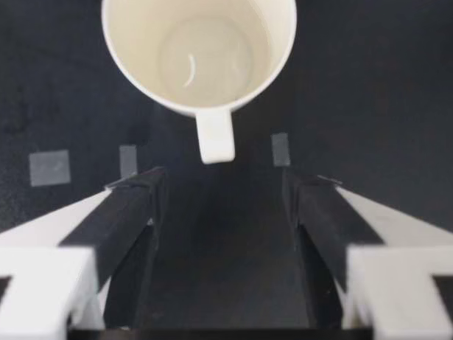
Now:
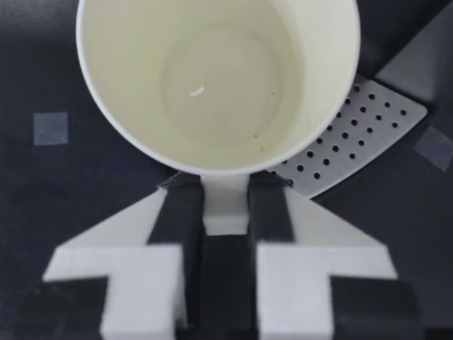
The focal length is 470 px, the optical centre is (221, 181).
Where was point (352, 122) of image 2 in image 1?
out of view
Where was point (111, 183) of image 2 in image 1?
out of view
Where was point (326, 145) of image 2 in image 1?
out of view
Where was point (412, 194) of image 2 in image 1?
out of view
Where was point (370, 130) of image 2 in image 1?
out of view
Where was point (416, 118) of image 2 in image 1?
out of view
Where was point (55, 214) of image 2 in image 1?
out of view
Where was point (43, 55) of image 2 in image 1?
out of view
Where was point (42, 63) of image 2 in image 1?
out of view
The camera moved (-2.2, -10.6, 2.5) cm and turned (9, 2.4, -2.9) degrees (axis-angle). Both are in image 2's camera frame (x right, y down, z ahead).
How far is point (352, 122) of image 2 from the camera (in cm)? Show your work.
In image 1: out of view, so can't triangulate
Depth by eye ≈ 24.5 cm
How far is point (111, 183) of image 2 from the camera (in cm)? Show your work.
In image 1: out of view, so can't triangulate
Depth by eye ≈ 26.1 cm
